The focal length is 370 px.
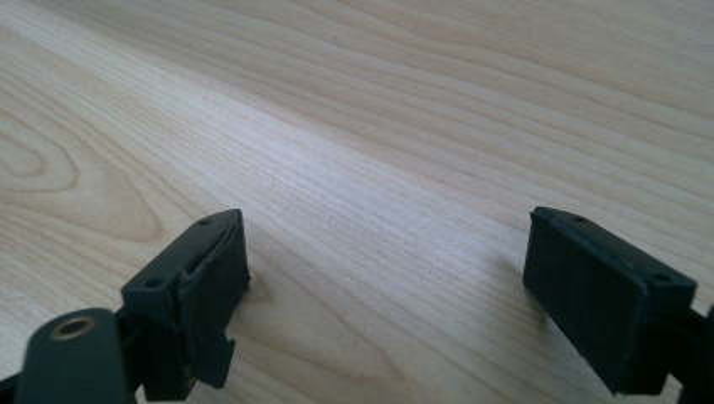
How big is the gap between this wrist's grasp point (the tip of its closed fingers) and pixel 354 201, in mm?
13

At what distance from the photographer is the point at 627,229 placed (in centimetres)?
11.5

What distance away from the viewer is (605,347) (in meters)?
0.066

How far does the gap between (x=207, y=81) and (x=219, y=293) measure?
99 millimetres

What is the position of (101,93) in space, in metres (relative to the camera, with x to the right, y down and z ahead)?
(-0.097, -0.041, 0.139)

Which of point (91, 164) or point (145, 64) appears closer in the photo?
point (91, 164)

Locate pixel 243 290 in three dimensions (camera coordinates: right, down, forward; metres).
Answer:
(-0.032, 0.025, 0.102)

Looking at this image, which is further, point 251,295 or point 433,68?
point 433,68

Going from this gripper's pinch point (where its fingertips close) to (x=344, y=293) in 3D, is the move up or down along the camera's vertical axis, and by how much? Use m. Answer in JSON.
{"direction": "down", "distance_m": 0.020}

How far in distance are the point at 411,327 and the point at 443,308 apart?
11 millimetres

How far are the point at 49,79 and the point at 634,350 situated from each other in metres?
0.198

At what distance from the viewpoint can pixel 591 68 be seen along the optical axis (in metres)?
0.147

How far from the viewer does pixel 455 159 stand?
0.126 m

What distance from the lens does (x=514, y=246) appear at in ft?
0.367

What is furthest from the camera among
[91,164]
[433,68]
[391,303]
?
[433,68]

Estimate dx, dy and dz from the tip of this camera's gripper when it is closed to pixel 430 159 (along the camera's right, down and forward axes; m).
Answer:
(0.016, -0.021, 0.013)

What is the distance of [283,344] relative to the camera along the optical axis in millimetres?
99

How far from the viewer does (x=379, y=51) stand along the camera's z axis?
5.92 inches

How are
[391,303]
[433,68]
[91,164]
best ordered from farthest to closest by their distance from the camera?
[433,68]
[91,164]
[391,303]

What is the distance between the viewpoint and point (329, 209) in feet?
0.383

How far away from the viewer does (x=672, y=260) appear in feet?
0.363

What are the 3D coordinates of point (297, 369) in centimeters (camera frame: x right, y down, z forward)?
(-1.6, 4.4, 9.6)

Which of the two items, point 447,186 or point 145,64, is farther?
point 145,64

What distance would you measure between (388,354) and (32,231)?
0.375 feet

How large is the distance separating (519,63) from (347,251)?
0.106 m

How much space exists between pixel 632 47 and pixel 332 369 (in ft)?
0.566

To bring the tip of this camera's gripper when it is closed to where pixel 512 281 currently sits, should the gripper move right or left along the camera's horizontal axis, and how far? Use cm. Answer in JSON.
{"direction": "right", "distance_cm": 3.7}
